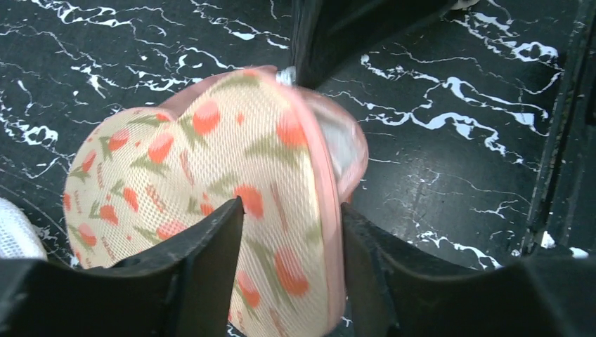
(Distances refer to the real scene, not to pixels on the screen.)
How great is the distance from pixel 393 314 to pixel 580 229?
32.7 cm

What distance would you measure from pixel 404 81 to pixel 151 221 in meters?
0.277

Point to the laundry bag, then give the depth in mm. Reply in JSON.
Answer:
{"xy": [211, 161], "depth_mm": 171}

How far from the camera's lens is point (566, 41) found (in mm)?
316

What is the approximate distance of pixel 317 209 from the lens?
12.8 cm

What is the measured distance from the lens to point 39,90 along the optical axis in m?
0.358

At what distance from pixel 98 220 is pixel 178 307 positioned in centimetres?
19.1

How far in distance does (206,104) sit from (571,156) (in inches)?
13.58

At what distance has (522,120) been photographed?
0.997 ft

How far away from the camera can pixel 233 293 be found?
0.177 meters

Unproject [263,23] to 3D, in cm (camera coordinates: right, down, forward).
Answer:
(-3.4, -17.1, 35.0)

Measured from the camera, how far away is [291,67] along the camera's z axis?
0.164 meters

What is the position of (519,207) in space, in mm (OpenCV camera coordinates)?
(218, 35, 288)

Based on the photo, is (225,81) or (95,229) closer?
(225,81)

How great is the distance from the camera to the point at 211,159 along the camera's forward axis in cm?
17.1

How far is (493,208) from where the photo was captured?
29.0 cm

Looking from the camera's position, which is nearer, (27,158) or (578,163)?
(578,163)

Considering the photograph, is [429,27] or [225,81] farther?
[429,27]
